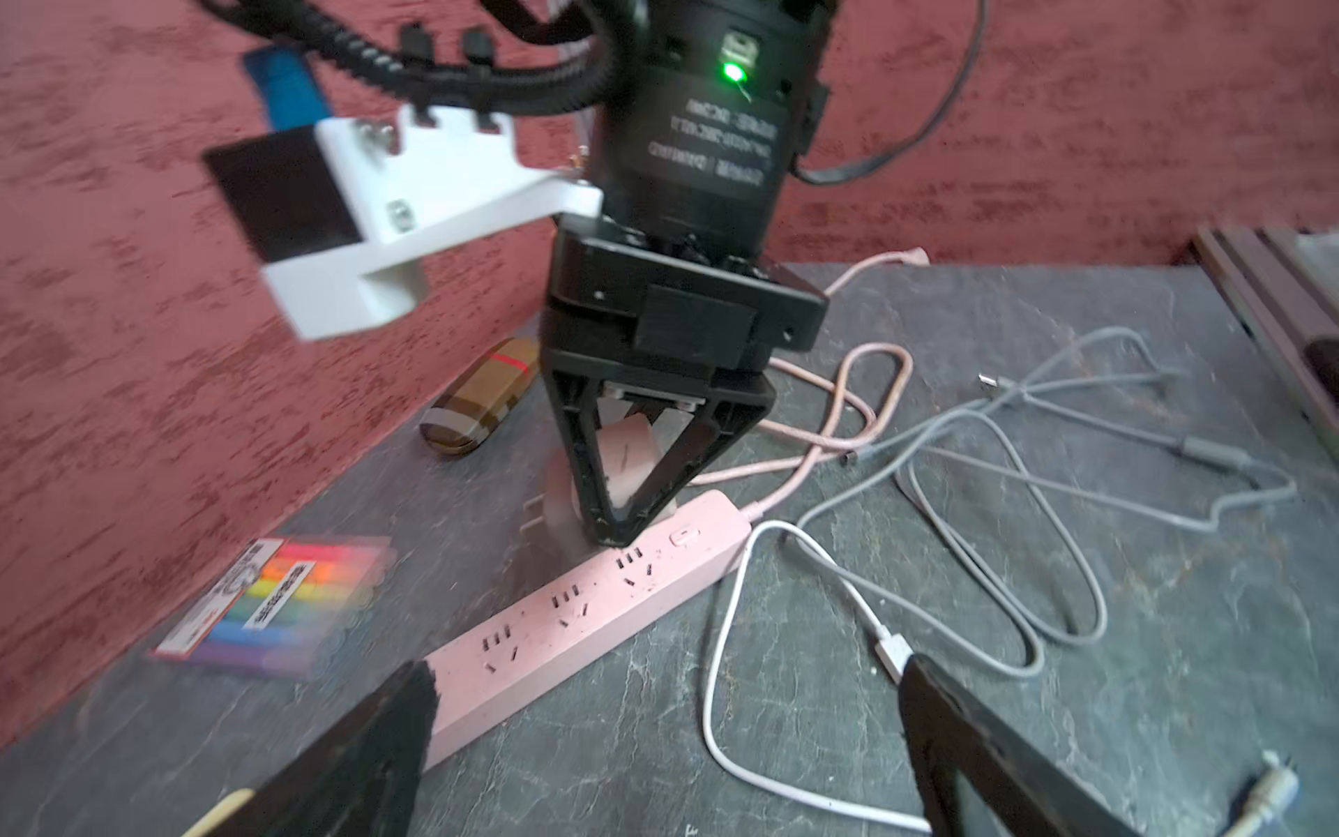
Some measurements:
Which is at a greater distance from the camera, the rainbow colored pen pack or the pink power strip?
The rainbow colored pen pack
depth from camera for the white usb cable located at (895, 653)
23.7 centimetres
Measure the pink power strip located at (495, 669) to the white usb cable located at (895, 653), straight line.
20.7 centimetres
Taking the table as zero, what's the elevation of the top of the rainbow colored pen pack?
1.8 centimetres
